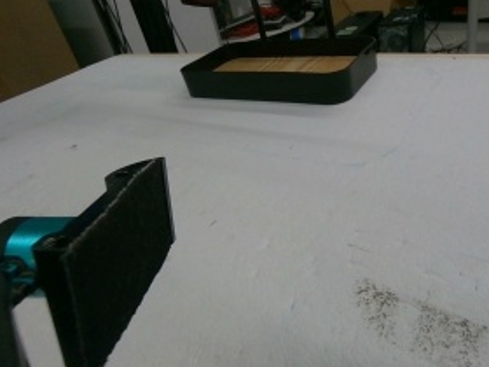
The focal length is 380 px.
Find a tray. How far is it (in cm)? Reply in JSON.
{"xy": [278, 77], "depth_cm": 34.9}
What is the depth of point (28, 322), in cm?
18.7
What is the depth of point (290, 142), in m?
0.292
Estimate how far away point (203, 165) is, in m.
0.288
